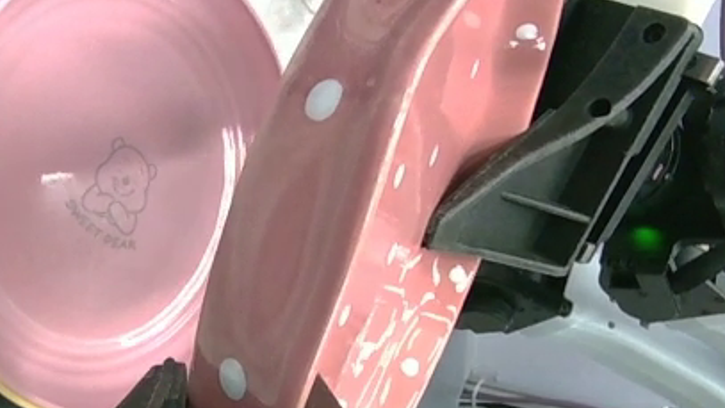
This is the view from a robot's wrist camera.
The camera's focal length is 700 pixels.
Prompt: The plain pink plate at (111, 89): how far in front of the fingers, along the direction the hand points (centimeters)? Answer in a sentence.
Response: Along where the gripper points, the separation between its tips and the plain pink plate at (111, 89) is 18 cm.

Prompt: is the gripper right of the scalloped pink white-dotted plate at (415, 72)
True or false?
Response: false

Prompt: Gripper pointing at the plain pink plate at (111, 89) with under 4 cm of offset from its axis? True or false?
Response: false

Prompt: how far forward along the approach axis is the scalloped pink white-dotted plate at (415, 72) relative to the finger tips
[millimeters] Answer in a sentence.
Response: To be level with the scalloped pink white-dotted plate at (415, 72), the gripper must still advance 7 mm.

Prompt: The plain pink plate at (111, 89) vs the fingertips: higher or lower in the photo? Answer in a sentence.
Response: The plain pink plate at (111, 89) is higher in the photo.

